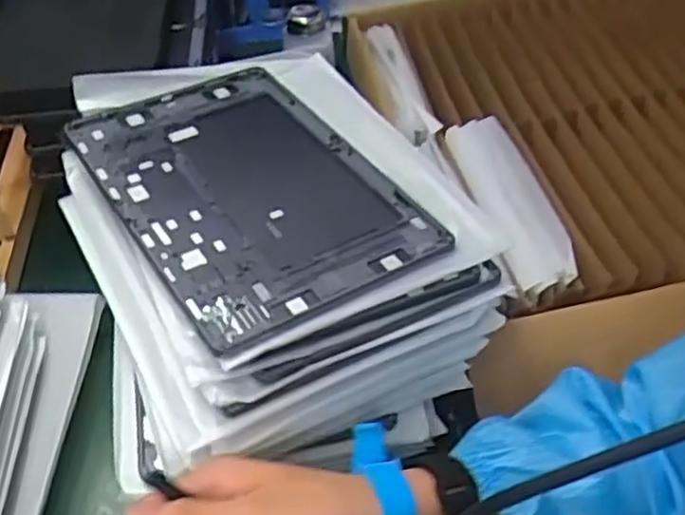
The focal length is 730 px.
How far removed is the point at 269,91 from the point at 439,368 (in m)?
0.259

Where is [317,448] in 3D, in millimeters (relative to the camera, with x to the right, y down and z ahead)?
(-16, 122, 469)

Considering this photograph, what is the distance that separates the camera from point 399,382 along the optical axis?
44.9 centimetres

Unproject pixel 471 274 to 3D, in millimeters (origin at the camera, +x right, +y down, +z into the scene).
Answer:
(78, 10, 446)

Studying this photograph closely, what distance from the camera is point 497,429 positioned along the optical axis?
44.4cm

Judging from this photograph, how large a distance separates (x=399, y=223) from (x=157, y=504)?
0.729 feet

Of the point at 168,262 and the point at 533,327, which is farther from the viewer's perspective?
the point at 533,327

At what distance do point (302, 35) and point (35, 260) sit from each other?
0.329 metres

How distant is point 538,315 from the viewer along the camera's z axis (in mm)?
520

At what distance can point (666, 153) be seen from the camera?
2.405ft

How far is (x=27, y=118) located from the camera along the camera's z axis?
1.937 feet

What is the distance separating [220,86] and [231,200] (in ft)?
0.466

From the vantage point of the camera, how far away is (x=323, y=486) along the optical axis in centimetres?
37.3

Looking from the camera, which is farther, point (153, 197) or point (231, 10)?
point (231, 10)

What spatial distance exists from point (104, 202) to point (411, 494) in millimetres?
270

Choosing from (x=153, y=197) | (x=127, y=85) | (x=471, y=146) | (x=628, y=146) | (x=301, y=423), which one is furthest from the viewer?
(x=628, y=146)

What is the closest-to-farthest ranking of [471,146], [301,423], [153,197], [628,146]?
[301,423] < [153,197] < [471,146] < [628,146]

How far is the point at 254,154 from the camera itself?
1.735 feet

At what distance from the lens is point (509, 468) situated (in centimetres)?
40.6

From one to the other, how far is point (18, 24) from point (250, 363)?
52.9cm

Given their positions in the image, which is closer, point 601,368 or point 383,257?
point 383,257

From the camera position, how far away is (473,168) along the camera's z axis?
65.3 cm

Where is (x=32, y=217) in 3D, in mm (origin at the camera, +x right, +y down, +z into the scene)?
(-273, -36, 648)
